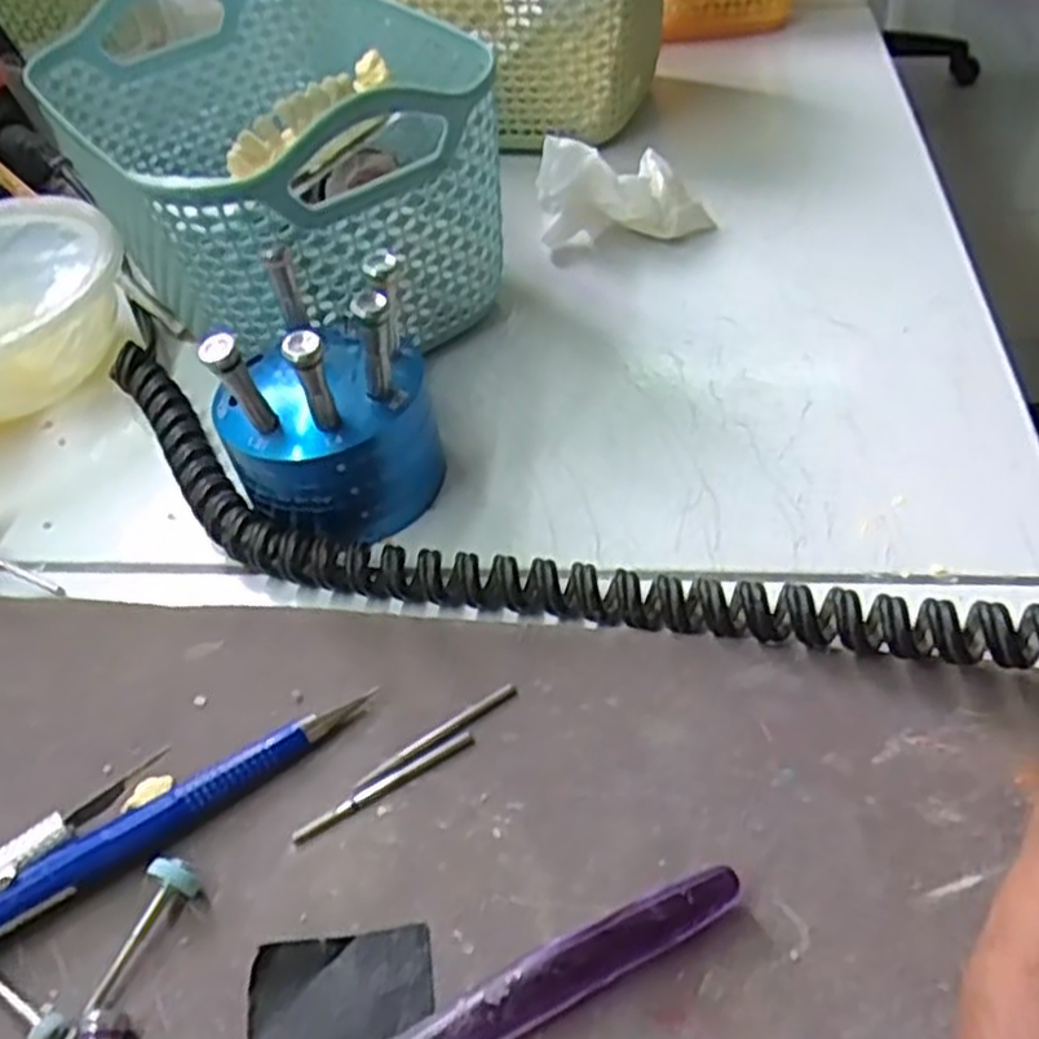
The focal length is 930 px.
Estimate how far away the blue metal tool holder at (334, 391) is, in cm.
26.4
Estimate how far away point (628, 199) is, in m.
0.337
